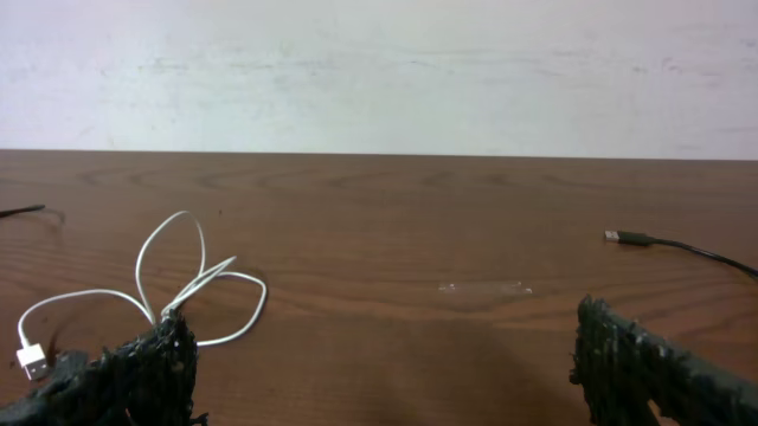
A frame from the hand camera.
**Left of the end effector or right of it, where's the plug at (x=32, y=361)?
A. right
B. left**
B

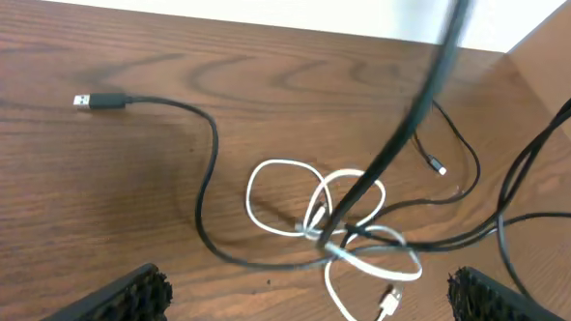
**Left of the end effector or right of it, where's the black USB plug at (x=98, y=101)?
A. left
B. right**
A

